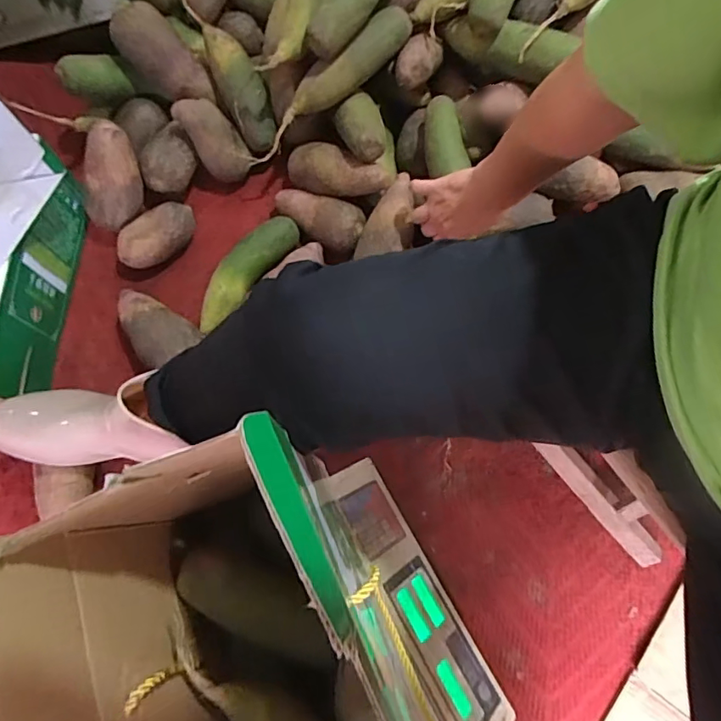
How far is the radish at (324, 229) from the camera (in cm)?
70.6
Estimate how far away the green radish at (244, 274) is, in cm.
69.7
